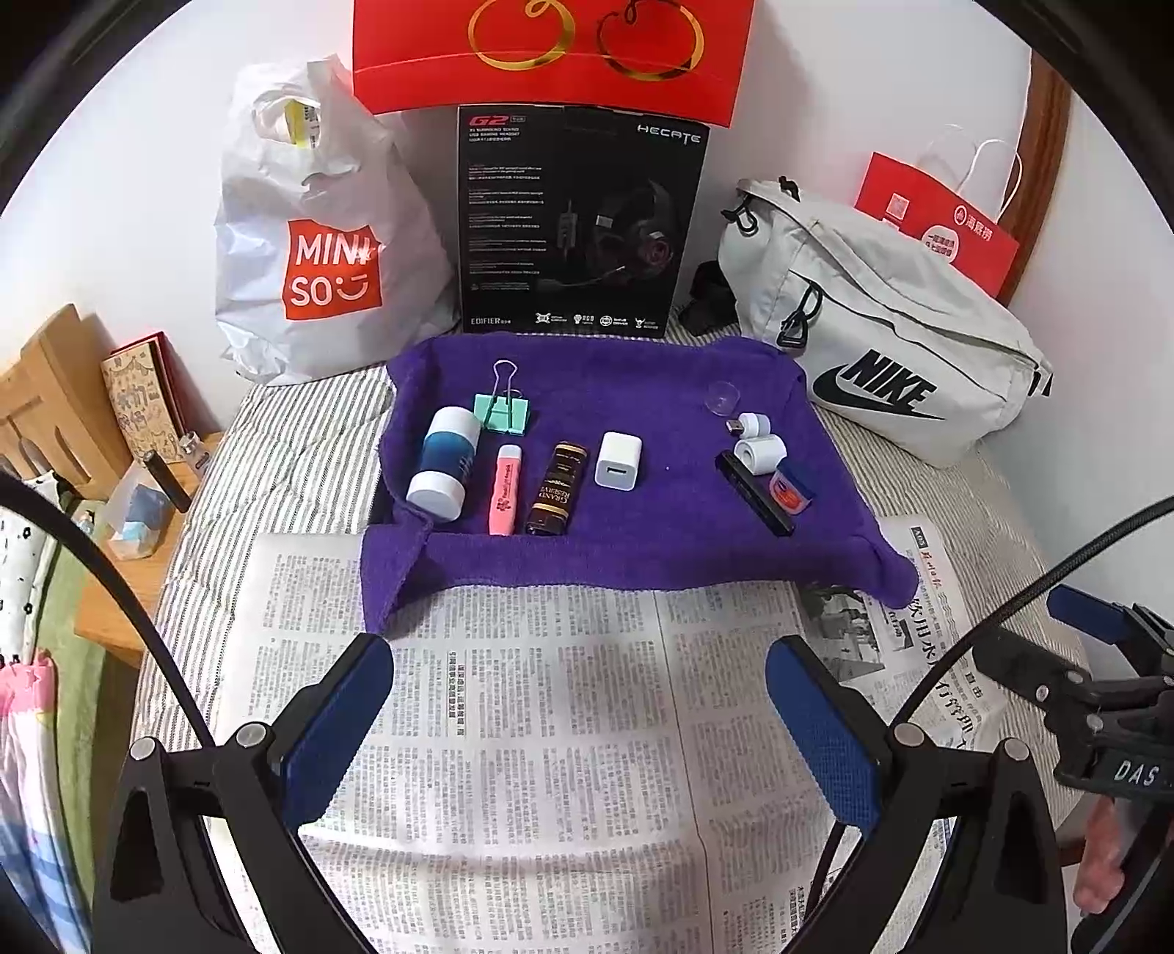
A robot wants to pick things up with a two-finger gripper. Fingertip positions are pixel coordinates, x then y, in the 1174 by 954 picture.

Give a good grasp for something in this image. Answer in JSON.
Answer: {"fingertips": [[583, 460], [651, 476]]}

